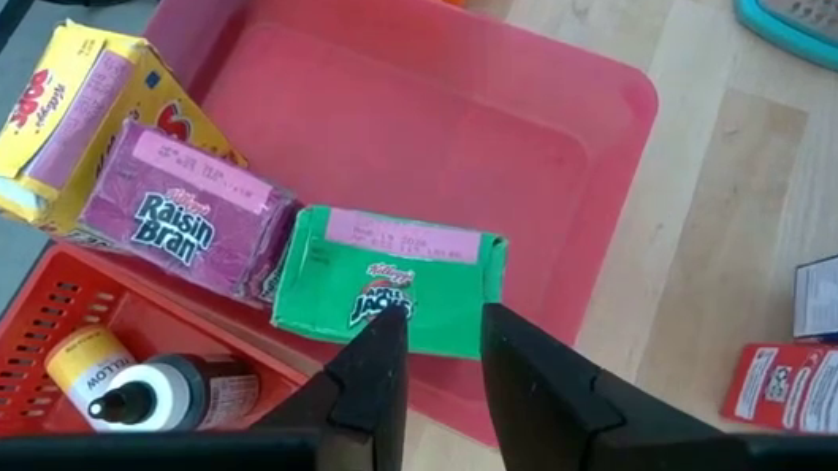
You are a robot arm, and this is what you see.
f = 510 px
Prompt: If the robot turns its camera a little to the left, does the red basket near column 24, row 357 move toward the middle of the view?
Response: yes

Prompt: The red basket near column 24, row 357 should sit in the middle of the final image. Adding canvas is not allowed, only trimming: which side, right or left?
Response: right

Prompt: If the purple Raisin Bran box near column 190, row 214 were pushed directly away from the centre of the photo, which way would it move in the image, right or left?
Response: left

